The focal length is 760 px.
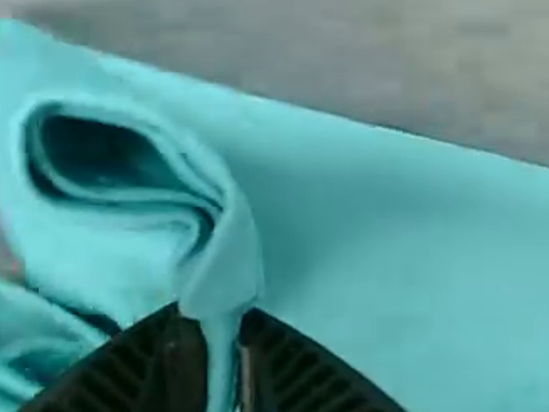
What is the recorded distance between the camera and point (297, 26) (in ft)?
0.462

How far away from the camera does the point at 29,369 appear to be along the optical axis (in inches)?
6.20

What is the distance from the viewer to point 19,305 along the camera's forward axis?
0.507ft

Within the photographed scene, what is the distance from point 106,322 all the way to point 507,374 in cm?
8.8

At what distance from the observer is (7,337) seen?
15.7 cm

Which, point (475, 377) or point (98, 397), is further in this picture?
point (475, 377)

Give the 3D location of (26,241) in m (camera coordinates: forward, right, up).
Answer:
(0.151, -0.049, -0.007)

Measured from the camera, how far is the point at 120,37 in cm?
14.1

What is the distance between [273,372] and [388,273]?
0.185ft

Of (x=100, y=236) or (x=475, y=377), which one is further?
(x=475, y=377)

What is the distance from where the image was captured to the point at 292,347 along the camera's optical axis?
0.116 meters

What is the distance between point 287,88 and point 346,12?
1.8 cm

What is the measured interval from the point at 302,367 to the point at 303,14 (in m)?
0.065

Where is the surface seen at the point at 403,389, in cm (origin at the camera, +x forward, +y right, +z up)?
(17.2, 2.8, -4.1)

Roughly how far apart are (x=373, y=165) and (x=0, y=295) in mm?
79

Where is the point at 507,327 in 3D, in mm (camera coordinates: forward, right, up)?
(167, 50, -26)

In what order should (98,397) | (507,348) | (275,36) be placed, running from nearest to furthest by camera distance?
(98,397)
(275,36)
(507,348)

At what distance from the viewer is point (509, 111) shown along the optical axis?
14.9 cm

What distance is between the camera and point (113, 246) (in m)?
0.148

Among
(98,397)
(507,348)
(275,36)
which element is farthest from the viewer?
(507,348)

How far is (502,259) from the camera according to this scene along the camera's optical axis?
16.0 cm

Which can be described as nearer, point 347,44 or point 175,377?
point 175,377
